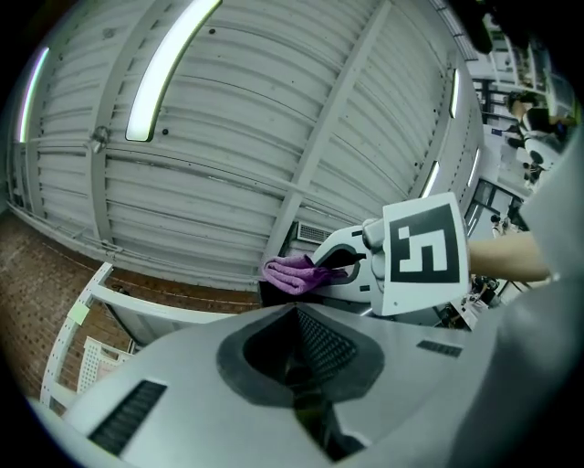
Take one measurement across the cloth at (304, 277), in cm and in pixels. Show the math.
Real size ≈ 4.7 cm
Edges: (302, 254), (306, 292)
Size in the image = √((306 − 302)² + (292 − 254)²) = 38 px
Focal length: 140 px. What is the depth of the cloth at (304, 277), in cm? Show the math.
Depth = focal length × real size ÷ size in the image = 140 × 4.7 ÷ 38 = 17.3 cm
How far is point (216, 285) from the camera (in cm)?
126.6
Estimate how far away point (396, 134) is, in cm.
127.1
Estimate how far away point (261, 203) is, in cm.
131.5
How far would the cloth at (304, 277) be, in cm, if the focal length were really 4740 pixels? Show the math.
Depth = focal length × real size ÷ size in the image = 4740 × 4.7 ÷ 38 = 586.3 cm
